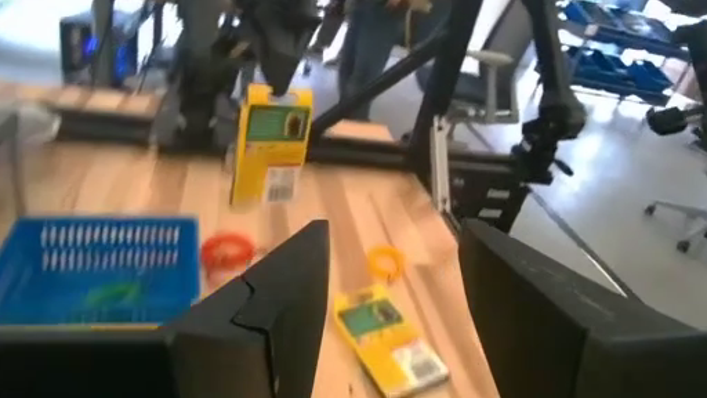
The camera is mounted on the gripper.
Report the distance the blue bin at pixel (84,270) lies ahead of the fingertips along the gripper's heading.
0.263 meters

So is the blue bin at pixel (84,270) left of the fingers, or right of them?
left

